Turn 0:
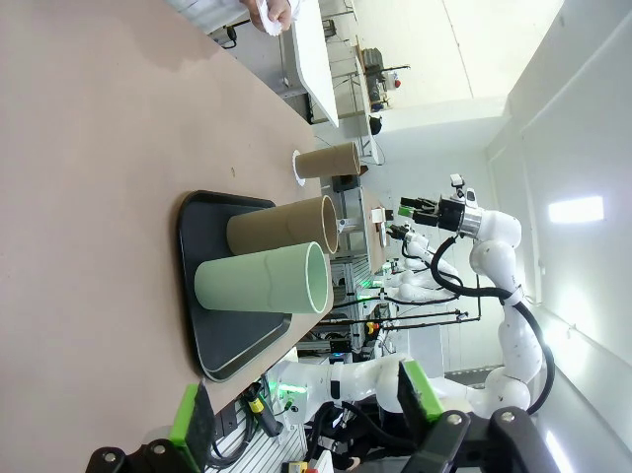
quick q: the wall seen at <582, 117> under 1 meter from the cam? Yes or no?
no
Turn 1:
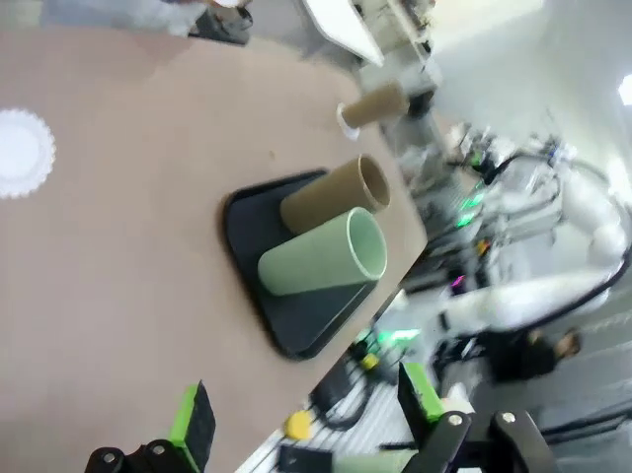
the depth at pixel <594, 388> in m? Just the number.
2.36
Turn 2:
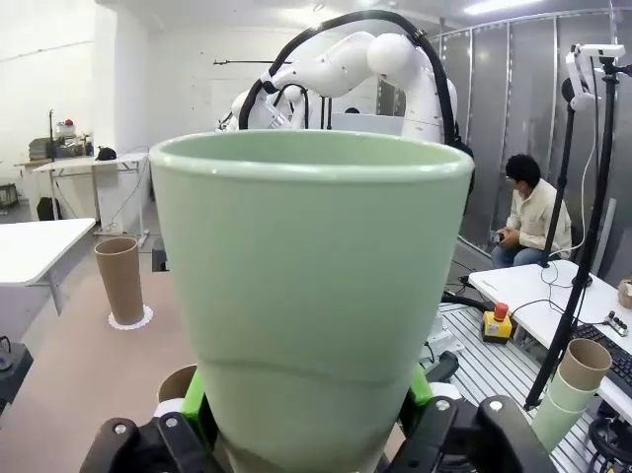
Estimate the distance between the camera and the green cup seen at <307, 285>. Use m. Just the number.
0.06
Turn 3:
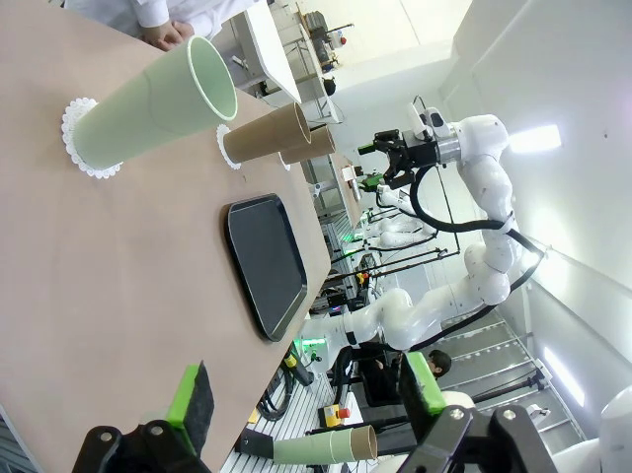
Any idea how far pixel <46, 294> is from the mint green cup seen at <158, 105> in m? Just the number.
0.18
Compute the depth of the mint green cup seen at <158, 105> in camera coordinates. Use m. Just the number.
0.27
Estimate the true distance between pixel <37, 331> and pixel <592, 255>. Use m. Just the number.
3.31
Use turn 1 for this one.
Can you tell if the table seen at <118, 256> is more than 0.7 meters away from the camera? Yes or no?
no
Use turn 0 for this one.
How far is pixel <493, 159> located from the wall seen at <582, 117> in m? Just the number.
2.31
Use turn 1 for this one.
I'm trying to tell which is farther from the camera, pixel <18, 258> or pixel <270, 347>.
pixel <270, 347>
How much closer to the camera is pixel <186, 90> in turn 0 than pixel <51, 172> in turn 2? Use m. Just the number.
2.70
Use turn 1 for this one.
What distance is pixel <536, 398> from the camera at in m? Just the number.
2.66
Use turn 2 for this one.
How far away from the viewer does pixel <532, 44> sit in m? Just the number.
2.32
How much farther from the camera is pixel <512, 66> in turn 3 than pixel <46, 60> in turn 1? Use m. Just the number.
2.46
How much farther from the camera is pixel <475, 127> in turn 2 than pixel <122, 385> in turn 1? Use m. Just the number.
2.93
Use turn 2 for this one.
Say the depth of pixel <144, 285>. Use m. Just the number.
0.77
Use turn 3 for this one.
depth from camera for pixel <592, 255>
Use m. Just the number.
2.31
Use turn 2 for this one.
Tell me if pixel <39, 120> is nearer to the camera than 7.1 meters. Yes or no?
yes
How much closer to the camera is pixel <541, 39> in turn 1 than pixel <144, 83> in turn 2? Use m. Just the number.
1.41
